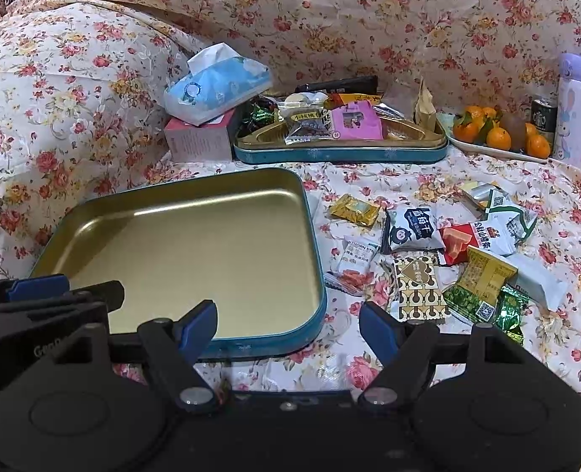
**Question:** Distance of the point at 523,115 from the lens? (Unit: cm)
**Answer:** The camera is 42.6 cm from the point at 523,115.

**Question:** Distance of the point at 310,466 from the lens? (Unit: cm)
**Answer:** The camera is 4.0 cm from the point at 310,466.

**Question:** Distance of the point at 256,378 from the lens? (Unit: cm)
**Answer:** The camera is 21.4 cm from the point at 256,378.

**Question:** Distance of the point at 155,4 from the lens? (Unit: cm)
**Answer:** The camera is 38.1 cm from the point at 155,4.

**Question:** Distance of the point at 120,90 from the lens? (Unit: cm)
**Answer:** The camera is 34.9 cm from the point at 120,90.

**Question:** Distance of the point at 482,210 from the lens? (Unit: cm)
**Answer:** The camera is 31.2 cm from the point at 482,210.

